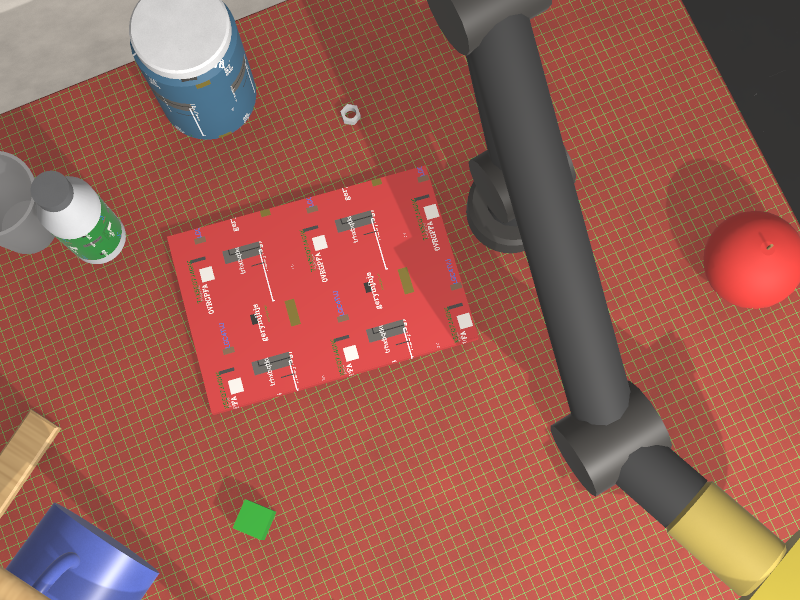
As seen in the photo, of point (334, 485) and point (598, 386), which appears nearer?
point (598, 386)

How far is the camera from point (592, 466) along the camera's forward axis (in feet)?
2.602

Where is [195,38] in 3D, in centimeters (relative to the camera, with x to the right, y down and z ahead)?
(-16.3, -20.8, 90.7)

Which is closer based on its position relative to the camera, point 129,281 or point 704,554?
point 704,554

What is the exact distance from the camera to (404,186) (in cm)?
102.5

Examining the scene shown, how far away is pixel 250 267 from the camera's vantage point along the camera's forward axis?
100.9 centimetres

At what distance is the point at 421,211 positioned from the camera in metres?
1.020

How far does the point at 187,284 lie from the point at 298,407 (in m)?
0.147

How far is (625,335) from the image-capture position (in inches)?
39.61

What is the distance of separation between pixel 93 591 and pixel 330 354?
0.310 m

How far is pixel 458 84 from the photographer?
1.056 metres

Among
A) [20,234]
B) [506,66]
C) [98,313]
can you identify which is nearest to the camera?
[506,66]

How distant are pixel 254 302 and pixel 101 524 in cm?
23.0

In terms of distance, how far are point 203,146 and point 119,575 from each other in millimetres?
427

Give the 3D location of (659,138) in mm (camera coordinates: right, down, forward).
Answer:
(238, -148, 1044)

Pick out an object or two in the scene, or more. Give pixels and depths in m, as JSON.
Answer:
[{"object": "bottle", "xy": [78, 217], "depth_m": 0.915}, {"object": "cube", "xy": [254, 519], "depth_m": 0.949}]

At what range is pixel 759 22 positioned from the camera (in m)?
1.856

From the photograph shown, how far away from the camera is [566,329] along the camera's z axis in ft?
2.581
